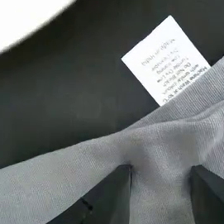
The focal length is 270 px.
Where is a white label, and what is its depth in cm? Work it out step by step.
Location: (167, 61)
Opposite edges: (140, 83), (190, 41)
Size in pixels = sqrt((190 - 140)^2 + (83 - 41)^2) = 65 px
Physical size: about 2.4 cm
Distance = focal length * physical size / size in pixels = 270 * 2.4 / 65 = 10.0 cm
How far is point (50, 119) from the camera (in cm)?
10.8
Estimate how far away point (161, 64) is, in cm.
10.2
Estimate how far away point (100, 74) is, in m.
0.104
